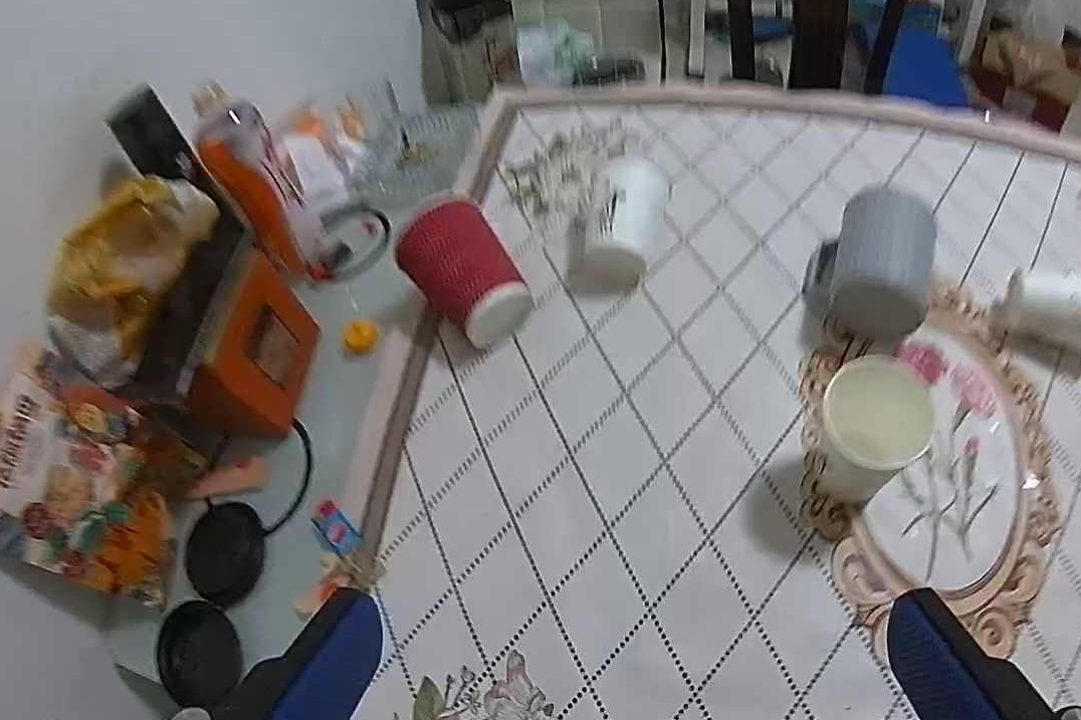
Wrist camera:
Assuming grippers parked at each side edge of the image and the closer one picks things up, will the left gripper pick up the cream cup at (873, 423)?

No

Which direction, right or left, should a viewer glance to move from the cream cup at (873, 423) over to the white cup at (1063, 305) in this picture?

Right

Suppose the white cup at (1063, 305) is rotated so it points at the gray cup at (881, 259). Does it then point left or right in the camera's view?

Left

